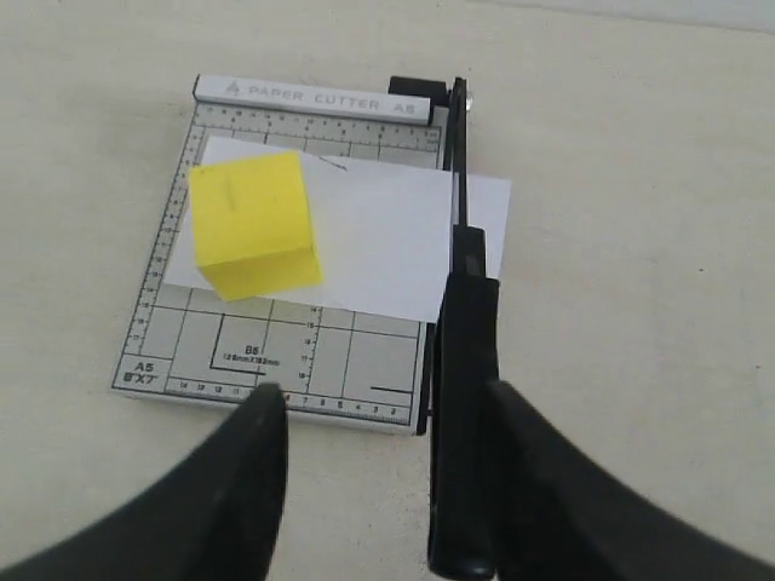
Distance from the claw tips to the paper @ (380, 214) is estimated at 10.5 in.
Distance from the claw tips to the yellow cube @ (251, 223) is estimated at 8.4 in.
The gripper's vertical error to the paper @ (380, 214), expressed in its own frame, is 1.2 in down.
